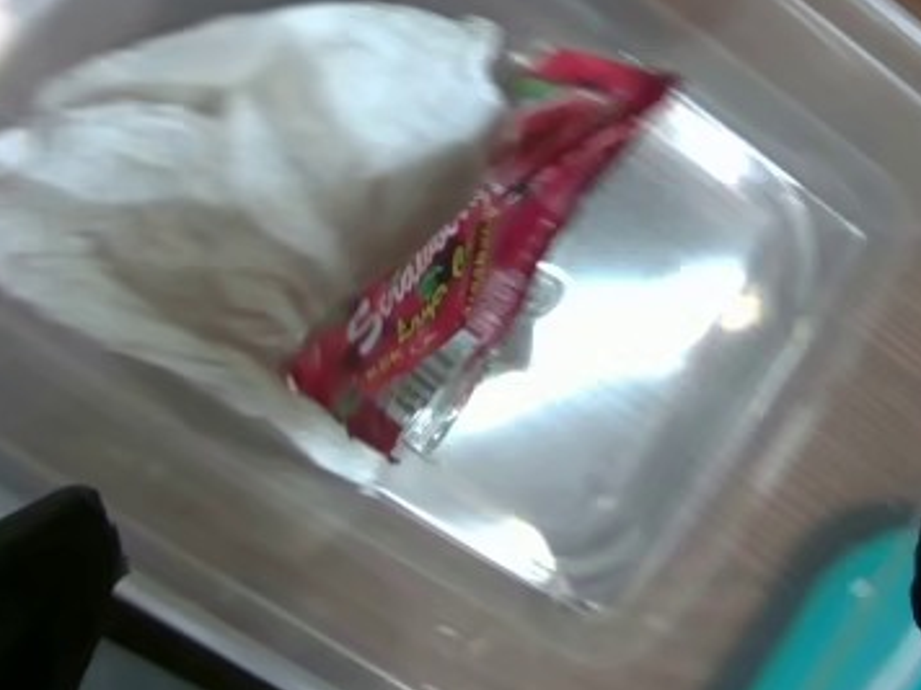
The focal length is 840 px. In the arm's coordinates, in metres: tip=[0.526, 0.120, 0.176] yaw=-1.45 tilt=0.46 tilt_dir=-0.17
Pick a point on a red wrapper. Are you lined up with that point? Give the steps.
Red wrapper: at (391, 365)
Spot straight below the gripper: (443, 350)
Offset right in the image ≈ -0.015 m
Offset up in the image ≈ -0.003 m
Image right, in the arm's axes = (cos(yaw), sin(yaw)) = (cos(-1.45), sin(-1.45)) = (0.121, -0.993)
Image up, in the arm's axes = (-sin(yaw), cos(yaw)) = (0.993, 0.121)
Move = offset right × image right + offset up × image up = -0.015 × (0.121, -0.993) + (-0.003) × (0.993, 0.121) = (-0.005, 0.015) m
New position = tip + move = (0.526, 0.120) + (-0.005, 0.015) = (0.521, 0.135) m
Distance to move = √((-0.005)² + 0.015²) = 0.016 m
Lined up (within 0.02 m)? 0.016 < 0.02, so yes
